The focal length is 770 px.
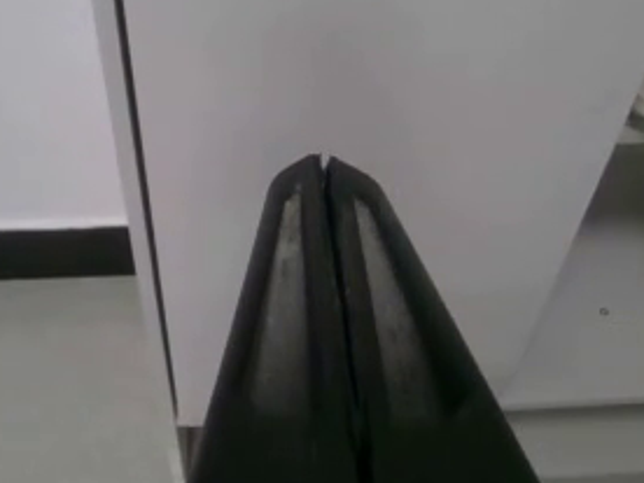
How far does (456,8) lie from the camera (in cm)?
30.4

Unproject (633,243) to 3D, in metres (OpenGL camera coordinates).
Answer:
(0.262, -0.001, -0.664)

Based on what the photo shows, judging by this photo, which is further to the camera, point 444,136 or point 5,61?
point 5,61

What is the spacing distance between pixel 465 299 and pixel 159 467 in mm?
335

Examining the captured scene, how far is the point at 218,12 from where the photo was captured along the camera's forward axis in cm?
29.0

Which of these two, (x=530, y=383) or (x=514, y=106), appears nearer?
(x=514, y=106)

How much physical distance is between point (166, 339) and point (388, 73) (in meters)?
0.210

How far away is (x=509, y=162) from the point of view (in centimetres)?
37.1

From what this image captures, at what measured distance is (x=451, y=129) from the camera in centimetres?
35.1

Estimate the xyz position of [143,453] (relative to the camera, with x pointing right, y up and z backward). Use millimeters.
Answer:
(-156, -183, -649)

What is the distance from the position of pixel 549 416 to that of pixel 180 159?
476 mm

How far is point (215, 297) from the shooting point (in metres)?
0.412

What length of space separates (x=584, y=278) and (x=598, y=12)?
14.23 inches

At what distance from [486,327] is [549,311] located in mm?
165

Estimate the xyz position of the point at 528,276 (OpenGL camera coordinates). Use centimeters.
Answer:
(11.5, -1.9, -44.0)

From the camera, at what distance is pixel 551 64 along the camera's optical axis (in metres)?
0.332

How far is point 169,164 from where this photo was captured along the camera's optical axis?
13.44 inches

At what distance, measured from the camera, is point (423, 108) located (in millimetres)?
340

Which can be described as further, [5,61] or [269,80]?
[5,61]

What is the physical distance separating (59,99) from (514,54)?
1.363ft

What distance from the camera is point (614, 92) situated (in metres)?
0.347
